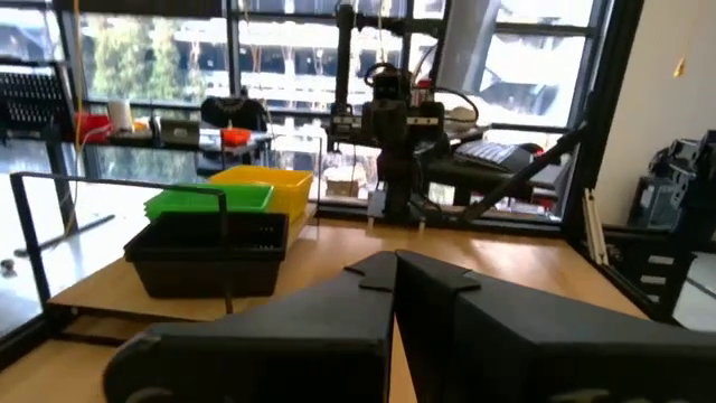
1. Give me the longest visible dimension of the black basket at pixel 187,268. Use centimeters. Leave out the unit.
17.0
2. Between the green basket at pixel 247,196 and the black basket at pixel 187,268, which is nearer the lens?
black basket
